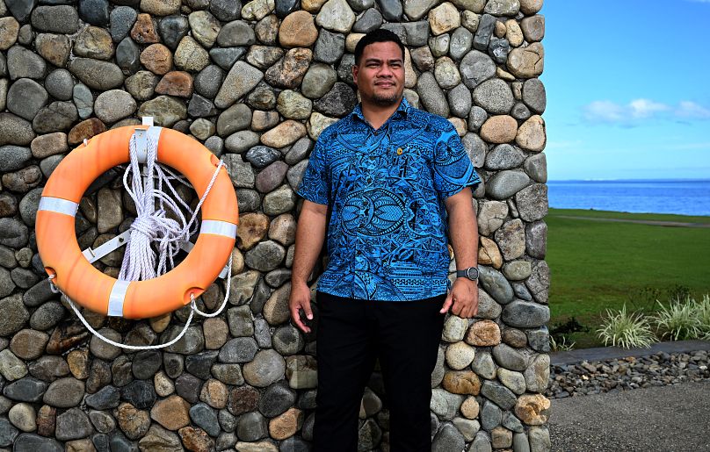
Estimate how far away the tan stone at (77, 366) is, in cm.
231.6
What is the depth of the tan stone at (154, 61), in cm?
224.2
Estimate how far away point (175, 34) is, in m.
2.244
